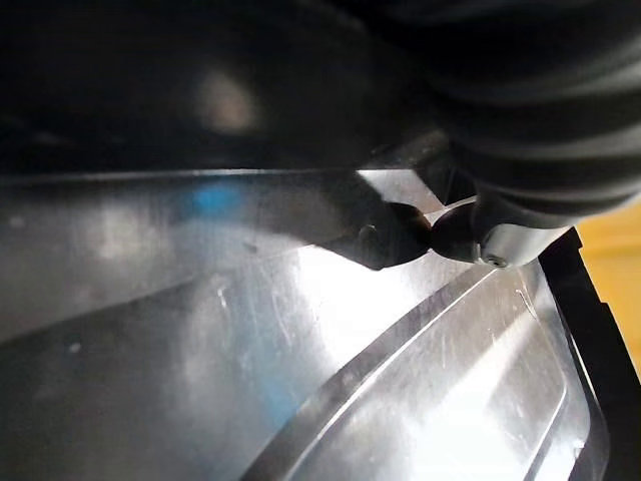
front-most of the spot at (172, 352), the spot at (311, 296) = spot at (172, 352)
depth to the spot at (273, 405) (cm) = 8
farther one between the spot at (388, 336) and the spot at (236, 284) = spot at (388, 336)
nearer to lens (the spot at (110, 351) / the spot at (313, 205)) = spot at (110, 351)
